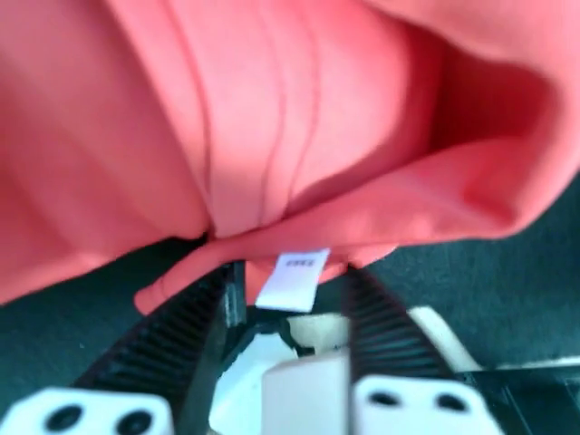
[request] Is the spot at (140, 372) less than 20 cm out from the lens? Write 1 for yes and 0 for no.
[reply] 1
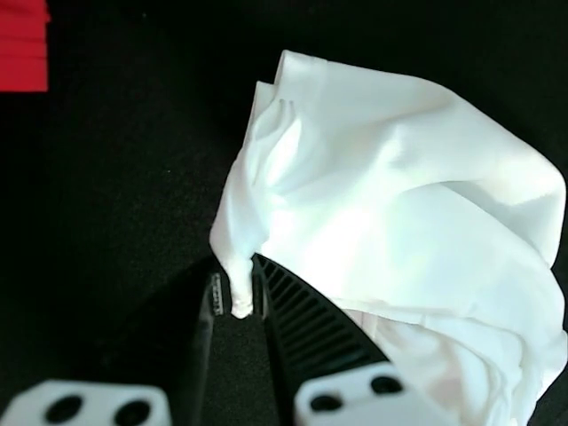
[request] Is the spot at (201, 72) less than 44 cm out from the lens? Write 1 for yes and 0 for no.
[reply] 1
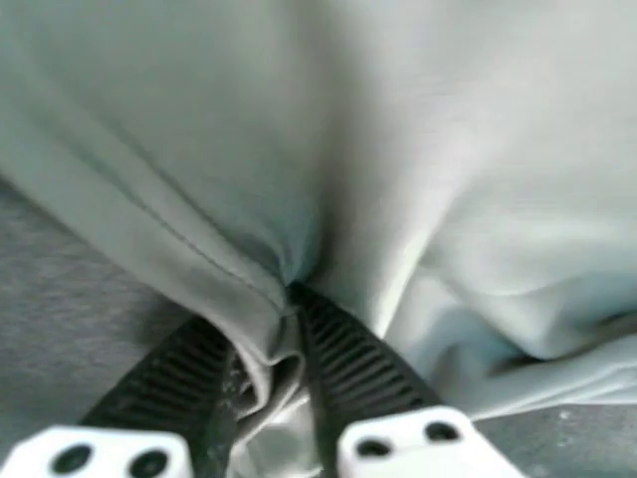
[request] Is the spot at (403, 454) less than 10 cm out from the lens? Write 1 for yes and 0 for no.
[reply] 1
